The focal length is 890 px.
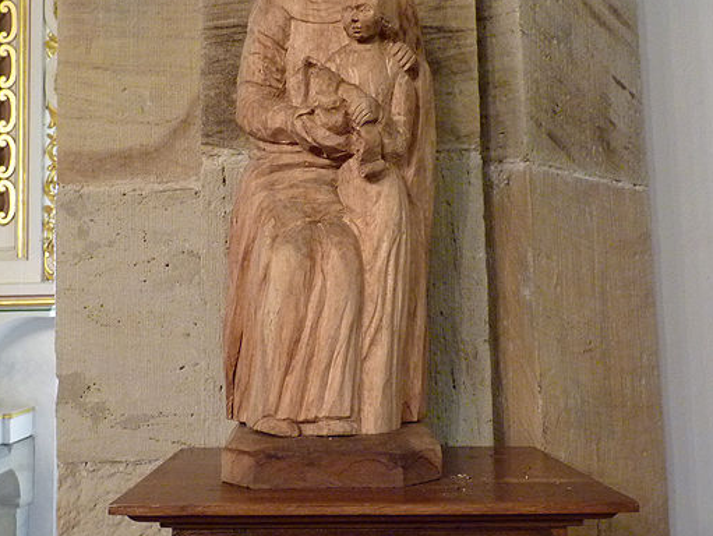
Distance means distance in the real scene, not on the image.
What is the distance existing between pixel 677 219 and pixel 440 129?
83 centimetres

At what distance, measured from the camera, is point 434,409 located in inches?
79.2

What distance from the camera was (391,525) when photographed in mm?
1492

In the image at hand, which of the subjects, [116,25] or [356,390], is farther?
[116,25]

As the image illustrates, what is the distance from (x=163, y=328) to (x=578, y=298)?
993 mm

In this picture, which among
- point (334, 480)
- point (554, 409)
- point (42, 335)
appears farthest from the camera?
point (42, 335)

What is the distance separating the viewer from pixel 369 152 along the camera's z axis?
5.19 feet

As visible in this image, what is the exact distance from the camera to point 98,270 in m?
2.16

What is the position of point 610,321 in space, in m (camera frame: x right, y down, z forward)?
(0.62, 0.13, 2.20)

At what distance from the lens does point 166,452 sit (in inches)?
82.5

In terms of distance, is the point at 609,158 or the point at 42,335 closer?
the point at 609,158

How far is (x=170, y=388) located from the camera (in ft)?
6.94

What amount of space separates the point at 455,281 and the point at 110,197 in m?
0.87

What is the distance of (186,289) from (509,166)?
2.71 ft

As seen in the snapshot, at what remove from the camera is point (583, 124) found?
7.39 feet

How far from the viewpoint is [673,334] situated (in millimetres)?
2460

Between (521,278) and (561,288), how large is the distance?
12cm

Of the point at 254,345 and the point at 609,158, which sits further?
the point at 609,158

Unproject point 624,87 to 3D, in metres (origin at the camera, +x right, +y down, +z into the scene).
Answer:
(0.71, -0.48, 2.36)

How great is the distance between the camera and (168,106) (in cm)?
221

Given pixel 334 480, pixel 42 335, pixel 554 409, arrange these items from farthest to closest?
1. pixel 42 335
2. pixel 554 409
3. pixel 334 480

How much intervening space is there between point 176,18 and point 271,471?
4.07 ft

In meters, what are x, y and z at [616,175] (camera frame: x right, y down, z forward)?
(0.67, -0.24, 2.31)
